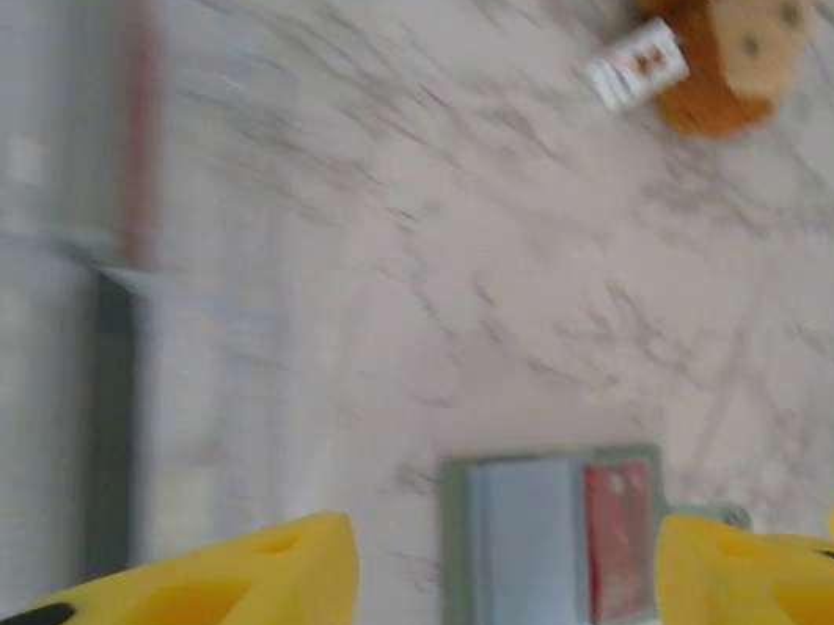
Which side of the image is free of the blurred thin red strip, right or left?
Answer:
right
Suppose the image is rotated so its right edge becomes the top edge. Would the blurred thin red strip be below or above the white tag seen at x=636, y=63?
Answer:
below
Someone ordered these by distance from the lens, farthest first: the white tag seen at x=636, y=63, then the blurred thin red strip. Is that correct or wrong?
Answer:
correct
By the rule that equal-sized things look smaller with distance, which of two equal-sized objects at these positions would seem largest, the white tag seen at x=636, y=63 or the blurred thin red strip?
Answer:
the blurred thin red strip
